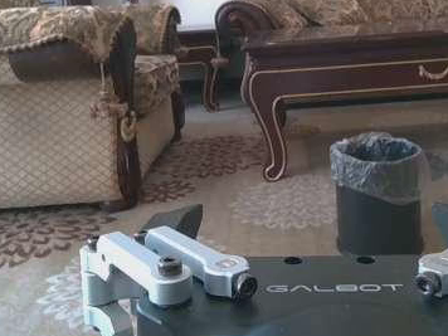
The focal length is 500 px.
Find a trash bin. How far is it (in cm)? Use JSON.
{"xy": [379, 169], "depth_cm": 114.9}
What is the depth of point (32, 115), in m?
1.508
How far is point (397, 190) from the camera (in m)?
1.153
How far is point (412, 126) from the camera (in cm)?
242.8
